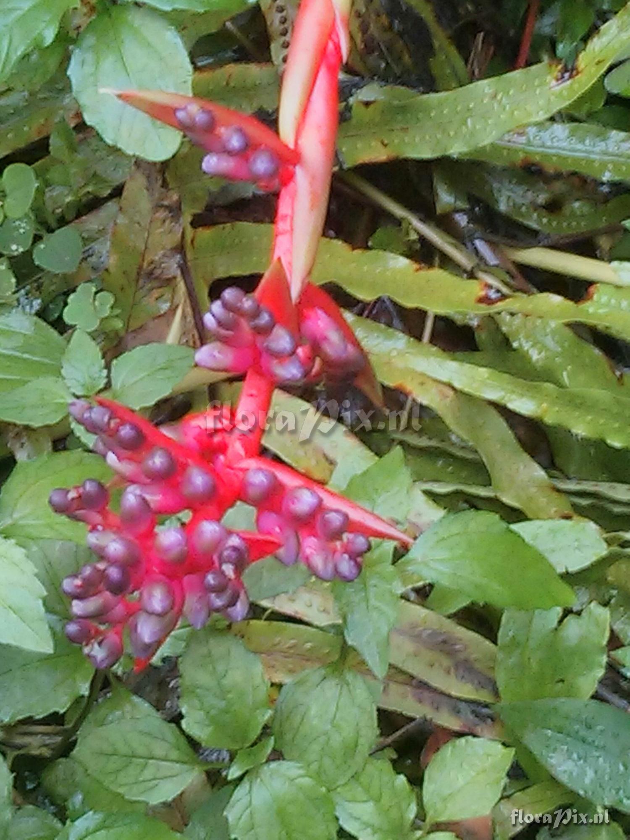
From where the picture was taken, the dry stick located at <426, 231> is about 0.66 m away.
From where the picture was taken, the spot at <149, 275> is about 0.66 m away.
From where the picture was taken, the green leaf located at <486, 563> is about 0.51 m away.
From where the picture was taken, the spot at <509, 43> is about 0.70 m away.
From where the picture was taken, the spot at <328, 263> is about 0.65 m away.
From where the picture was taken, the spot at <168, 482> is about 0.44 m away.
